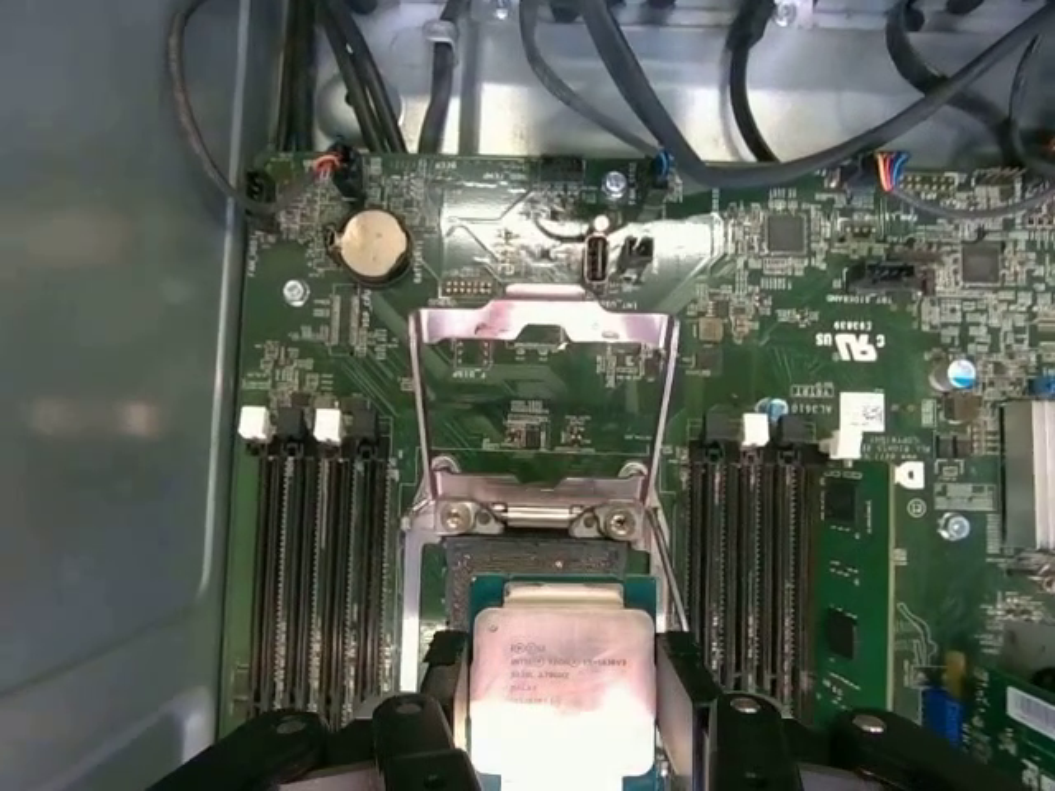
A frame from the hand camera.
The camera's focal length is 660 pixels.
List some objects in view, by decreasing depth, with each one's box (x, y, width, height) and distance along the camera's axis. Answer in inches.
1. black cable: [419, 0, 51, 153], 8.4 in
2. black cable: [519, 0, 139, 155], 8.3 in
3. black cable: [328, 0, 79, 153], 8.2 in
4. black cable: [316, 0, 70, 153], 8.2 in
5. black cable: [725, 0, 53, 163], 8.1 in
6. green motherboard: [221, 155, 834, 593], 7.5 in
7. black memory slot: [353, 442, 34, 260], 7.4 in
8. black memory slot: [251, 452, 33, 263], 7.4 in
9. black memory slot: [280, 452, 33, 257], 7.4 in
10. black memory slot: [320, 455, 34, 273], 7.4 in
11. black memory slot: [686, 443, 23, 203], 7.4 in
12. black memory slot: [701, 448, 29, 236], 7.3 in
13. black cable: [885, 0, 134, 165], 7.3 in
14. black memory slot: [757, 453, 26, 242], 7.2 in
15. black memory slot: [791, 465, 28, 252], 7.2 in
16. black cable: [1009, 35, 46, 145], 7.2 in
17. black cable: [166, 0, 146, 214], 6.5 in
18. black cable: [580, 0, 475, 188], 5.6 in

